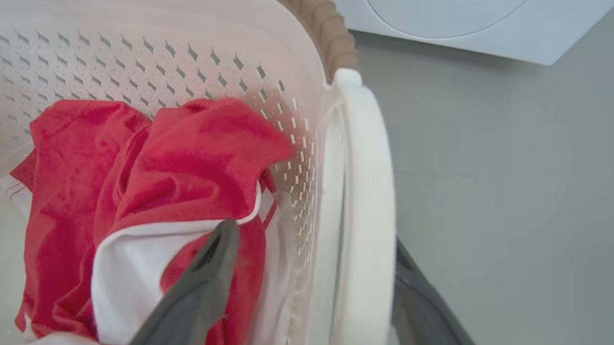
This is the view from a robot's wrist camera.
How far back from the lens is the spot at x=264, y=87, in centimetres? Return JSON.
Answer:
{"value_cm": 14.9}
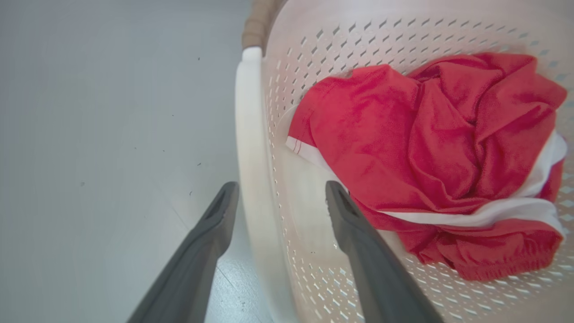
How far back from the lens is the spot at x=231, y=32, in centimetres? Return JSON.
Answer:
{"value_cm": 23.8}
